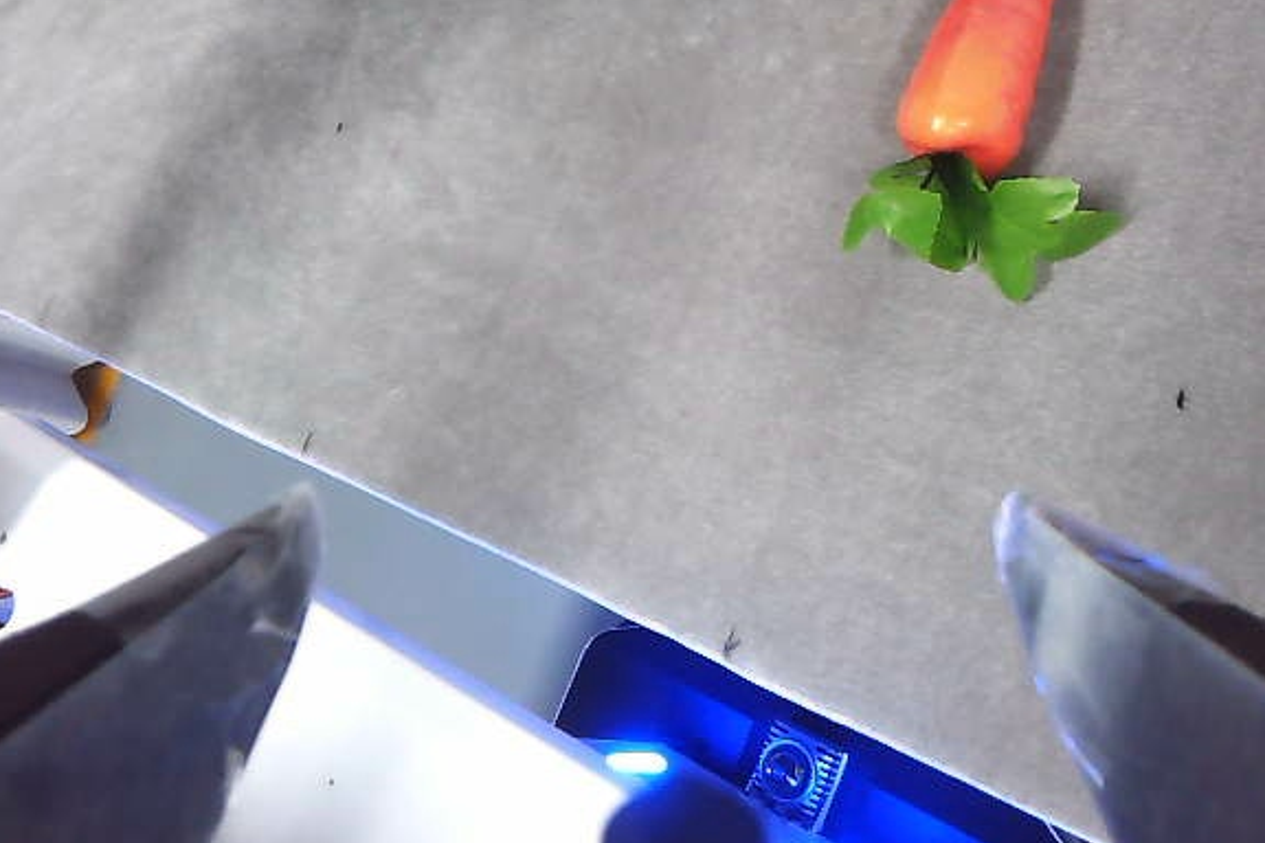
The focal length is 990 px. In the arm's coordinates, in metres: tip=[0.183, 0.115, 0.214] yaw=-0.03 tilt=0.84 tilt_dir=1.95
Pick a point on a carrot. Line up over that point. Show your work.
Carrot: at (965, 108)
Where the gripper would land: (927, 643)
Offset right in the picture ≈ 0.033 m
Offset up in the picture ≈ 0.158 m
Picture right, in the arm's axes = (cos(yaw), sin(yaw)) = (cos(-0.03), sin(-0.03)) = (1.000, -0.030)
Picture up, in the arm's axes = (-sin(yaw), cos(yaw)) = (0.030, 1.000)
Move = offset right × picture right + offset up × picture up = 0.033 × (1.000, -0.030) + 0.158 × (0.030, 1.000) = (0.038, 0.157) m
New position = tip + move = (0.183, 0.115) + (0.038, 0.157) = (0.221, 0.272) m
Length of the move = √(0.038² + 0.157²) = 0.162 m
Lined up before the move (within 0.02 m)? 0.162 ≥ 0.02, so no
